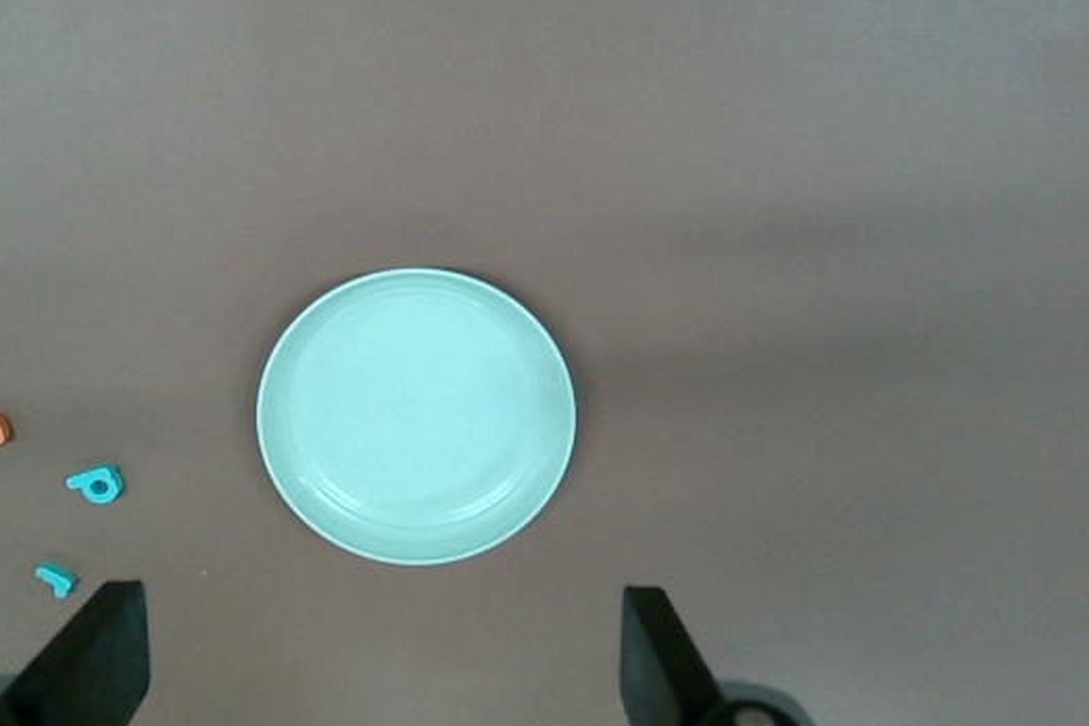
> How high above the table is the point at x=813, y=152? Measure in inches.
0in
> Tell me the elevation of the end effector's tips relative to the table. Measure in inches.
14in
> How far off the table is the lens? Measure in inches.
19in
